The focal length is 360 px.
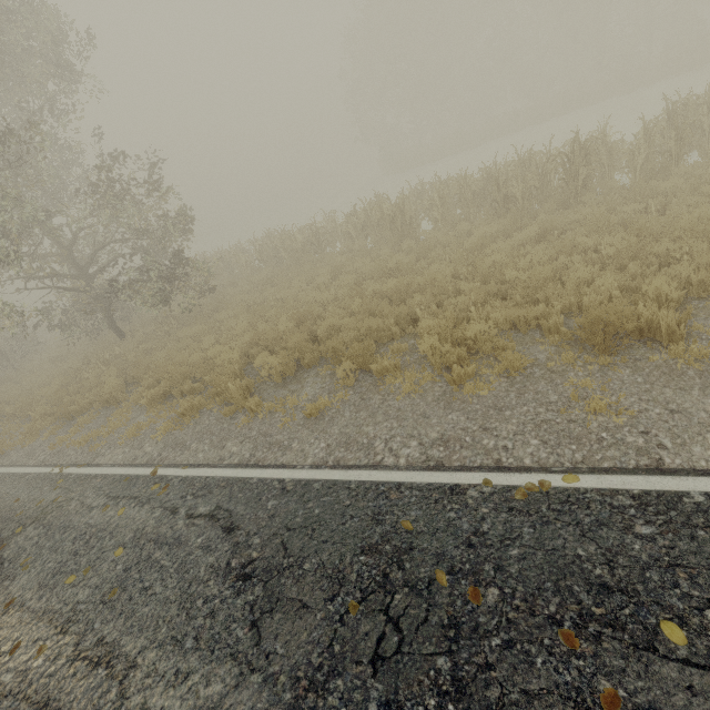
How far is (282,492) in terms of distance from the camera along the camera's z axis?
4.87 m

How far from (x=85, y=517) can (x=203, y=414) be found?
2.71 metres

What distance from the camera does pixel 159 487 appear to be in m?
6.00

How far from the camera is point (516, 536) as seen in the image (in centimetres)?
328

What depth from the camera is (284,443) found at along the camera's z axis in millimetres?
6023

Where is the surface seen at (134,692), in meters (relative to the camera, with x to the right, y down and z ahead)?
(-2.05, 3.14, 3.30)

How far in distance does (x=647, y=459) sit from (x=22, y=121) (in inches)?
769

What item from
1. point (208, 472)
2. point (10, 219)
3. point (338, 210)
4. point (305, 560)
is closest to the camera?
point (305, 560)

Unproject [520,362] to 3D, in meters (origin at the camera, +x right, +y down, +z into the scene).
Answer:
(2.47, 0.11, 5.29)

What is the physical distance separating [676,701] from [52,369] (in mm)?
20988

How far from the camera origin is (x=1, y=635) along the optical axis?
4.46 meters

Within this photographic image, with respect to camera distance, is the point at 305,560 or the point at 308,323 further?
the point at 308,323

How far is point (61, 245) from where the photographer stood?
46.5 ft

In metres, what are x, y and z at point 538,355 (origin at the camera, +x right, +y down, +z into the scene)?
(2.86, 0.01, 5.54)

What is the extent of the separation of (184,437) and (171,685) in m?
4.80

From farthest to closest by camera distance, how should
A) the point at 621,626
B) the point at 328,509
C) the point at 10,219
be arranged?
1. the point at 10,219
2. the point at 328,509
3. the point at 621,626

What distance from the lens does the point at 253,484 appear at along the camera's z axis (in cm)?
522

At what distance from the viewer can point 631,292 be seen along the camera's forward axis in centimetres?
619

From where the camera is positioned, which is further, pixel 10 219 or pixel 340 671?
pixel 10 219

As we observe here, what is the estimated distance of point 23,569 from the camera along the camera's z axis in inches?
211

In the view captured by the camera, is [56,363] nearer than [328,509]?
No

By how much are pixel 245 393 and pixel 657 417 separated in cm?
681

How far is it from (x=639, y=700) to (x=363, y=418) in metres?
4.12
